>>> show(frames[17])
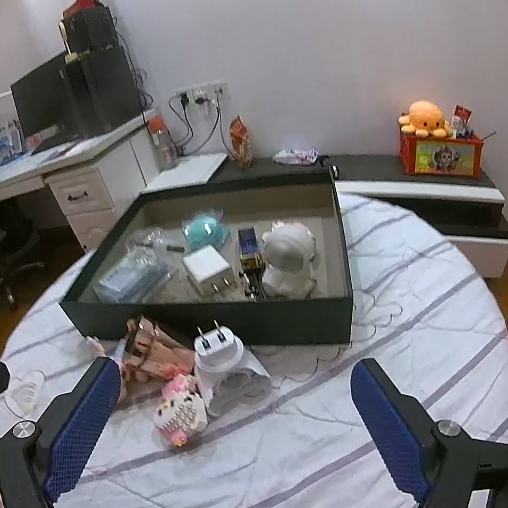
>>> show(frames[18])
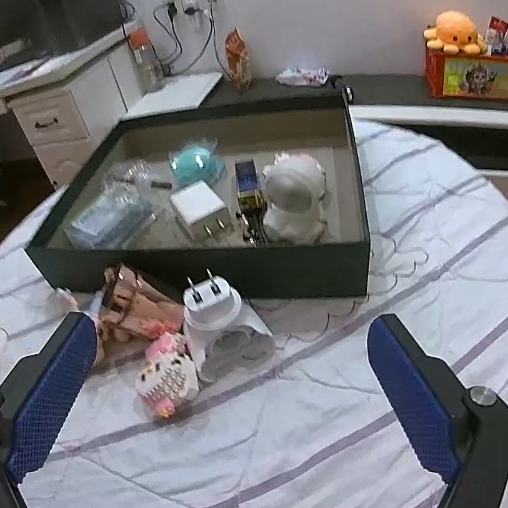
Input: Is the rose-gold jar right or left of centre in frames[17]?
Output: left
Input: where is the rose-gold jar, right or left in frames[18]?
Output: left
